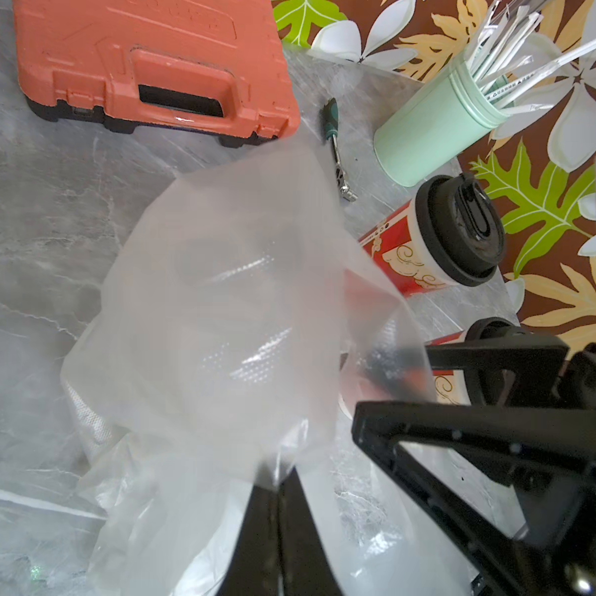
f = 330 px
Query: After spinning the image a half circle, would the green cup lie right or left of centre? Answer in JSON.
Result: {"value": "left"}
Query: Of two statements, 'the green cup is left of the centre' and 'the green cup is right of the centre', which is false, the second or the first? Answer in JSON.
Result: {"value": "the first"}
